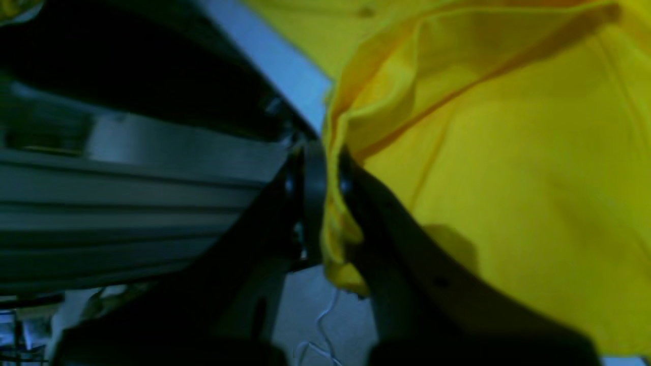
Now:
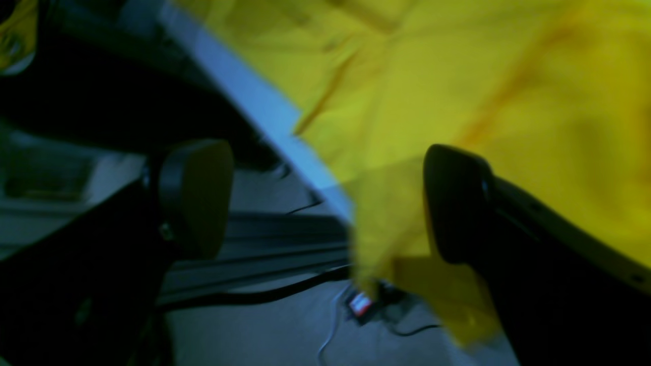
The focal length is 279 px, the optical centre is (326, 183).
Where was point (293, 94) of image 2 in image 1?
[323, 62]
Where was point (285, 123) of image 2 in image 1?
[312, 94]
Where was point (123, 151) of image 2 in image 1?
[127, 112]
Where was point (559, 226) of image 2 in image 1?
on the gripper
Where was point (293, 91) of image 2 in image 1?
[323, 59]
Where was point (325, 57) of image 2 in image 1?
[362, 23]
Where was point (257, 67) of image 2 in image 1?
[282, 30]
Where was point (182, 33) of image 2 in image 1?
out of view
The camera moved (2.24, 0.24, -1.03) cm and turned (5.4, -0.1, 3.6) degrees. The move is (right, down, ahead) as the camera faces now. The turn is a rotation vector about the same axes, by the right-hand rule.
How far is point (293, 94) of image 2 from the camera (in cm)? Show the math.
In image 1: (323, 62)
Lens distortion: small
With the camera's turn undone = (323, 62) rotated by (-5.4, 0.1, -3.6) degrees = (317, 92)
Parallax in x = 317 - 293 = 24 px
Pixels from centre = 317 - 326 = -9 px
Depth = (focal length * move right - pixels from centre * move ahead) / parallax = (279 * 2.24 - (-9) * (-1.03)) / 24 = (624.96 - 9.27) / 24 = 615.69 / 24 = 25.7 cm
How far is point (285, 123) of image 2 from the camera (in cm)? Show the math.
In image 1: (312, 94)
Lens distortion: small
With the camera's turn undone = (312, 94) rotated by (-5.4, 0.1, -3.6) degrees = (308, 123)
Parallax in x = 308 - 285 = 23 px
Pixels from centre = 308 - 326 = -18 px
Depth = (focal length * move right - pixels from centre * move ahead) / parallax = (279 * 2.24 - (-18) * (-1.03)) / 23 = (624.96 - 18.54) / 23 = 606.42 / 23 = 26.4 cm
